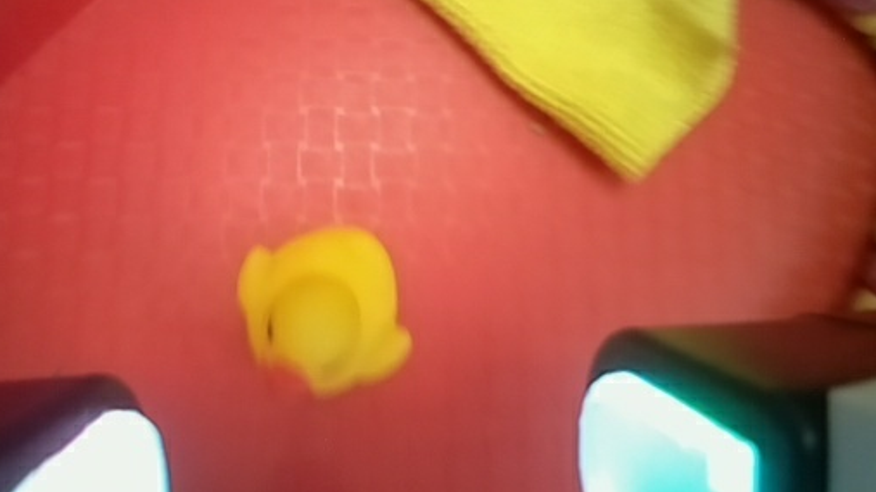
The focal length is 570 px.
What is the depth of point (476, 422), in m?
0.124
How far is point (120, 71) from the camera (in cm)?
12.8
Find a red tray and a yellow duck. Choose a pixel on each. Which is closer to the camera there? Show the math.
Red tray: pixel (170, 76), depth ≈ 12.8 cm
Yellow duck: pixel (320, 297), depth ≈ 10.5 cm
Compare the depths: 10.5 < 12.8
Answer: yellow duck
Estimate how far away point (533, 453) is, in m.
0.124
